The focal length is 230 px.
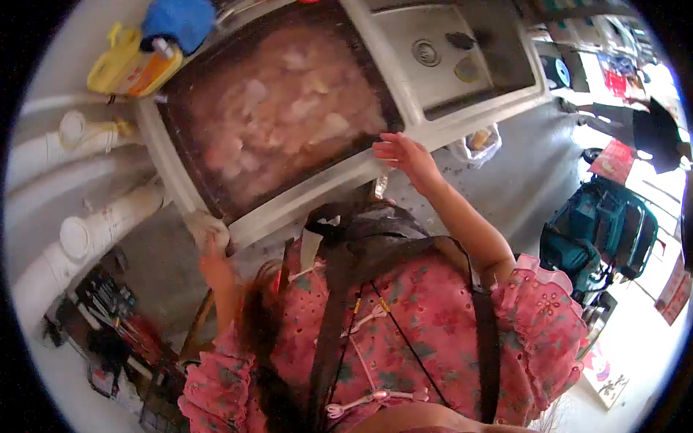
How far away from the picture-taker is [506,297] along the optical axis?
0.575 feet

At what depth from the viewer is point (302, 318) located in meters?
0.223

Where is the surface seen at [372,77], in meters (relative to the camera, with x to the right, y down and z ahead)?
(0.067, -0.371, 0.525)

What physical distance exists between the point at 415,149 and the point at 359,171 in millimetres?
176

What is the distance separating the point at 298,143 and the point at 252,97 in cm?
17.6

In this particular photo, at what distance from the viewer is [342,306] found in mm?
221

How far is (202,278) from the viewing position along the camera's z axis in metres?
0.453

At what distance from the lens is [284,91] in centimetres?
47.7

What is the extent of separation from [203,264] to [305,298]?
14.33 inches

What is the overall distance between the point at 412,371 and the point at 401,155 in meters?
0.355

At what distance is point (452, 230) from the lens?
35.3 cm

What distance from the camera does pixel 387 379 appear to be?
0.502ft

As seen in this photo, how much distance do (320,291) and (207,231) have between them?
0.370m

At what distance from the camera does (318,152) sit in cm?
53.5

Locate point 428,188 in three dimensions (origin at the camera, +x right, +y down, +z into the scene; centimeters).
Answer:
(13.7, -4.8, 36.2)

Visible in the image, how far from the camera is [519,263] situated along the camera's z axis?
188 millimetres

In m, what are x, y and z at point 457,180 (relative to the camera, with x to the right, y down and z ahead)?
(0.752, -0.250, 1.409)
